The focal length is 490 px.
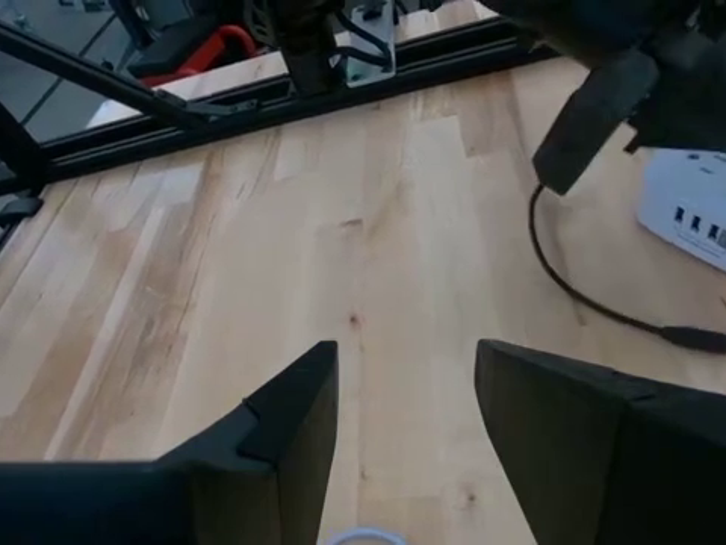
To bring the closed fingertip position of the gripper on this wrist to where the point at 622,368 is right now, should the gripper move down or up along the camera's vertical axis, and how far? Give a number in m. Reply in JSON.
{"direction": "down", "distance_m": 0.032}

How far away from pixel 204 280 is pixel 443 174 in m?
0.213

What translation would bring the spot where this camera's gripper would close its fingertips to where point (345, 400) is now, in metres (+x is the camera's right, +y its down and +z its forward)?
(-0.020, 0.057, 0.185)

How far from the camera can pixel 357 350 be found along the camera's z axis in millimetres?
315

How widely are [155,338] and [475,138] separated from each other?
0.307 meters

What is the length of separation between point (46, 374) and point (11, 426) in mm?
42

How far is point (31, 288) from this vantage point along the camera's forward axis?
460mm

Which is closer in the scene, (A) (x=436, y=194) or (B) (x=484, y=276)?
(B) (x=484, y=276)

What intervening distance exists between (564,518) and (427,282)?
266mm

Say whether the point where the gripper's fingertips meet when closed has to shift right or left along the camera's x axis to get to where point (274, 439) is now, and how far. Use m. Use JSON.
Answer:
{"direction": "left", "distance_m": 0.021}

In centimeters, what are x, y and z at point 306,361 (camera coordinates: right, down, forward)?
(-1.1, 1.7, 9.2)

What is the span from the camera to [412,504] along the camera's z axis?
0.246 metres

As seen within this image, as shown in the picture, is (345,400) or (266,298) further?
(266,298)

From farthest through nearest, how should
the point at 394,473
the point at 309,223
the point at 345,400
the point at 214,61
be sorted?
the point at 214,61 → the point at 309,223 → the point at 345,400 → the point at 394,473

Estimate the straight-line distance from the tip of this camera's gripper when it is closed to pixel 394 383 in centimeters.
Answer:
19.0

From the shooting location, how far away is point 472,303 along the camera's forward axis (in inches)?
12.37

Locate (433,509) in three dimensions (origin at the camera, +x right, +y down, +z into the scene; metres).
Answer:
(0.035, 0.117, 0.242)

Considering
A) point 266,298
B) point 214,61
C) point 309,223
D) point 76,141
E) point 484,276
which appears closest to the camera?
point 484,276

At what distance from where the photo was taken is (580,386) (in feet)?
0.240

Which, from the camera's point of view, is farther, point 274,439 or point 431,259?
point 431,259

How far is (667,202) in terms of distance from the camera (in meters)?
0.287

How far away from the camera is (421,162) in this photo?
16.50 inches

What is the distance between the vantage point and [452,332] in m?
0.304

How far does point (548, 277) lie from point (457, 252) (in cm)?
6.4

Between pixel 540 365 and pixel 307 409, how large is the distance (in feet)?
0.137

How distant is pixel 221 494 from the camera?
0.040m

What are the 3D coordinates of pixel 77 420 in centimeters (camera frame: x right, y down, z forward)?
(-20.1, 10.4, 34.1)
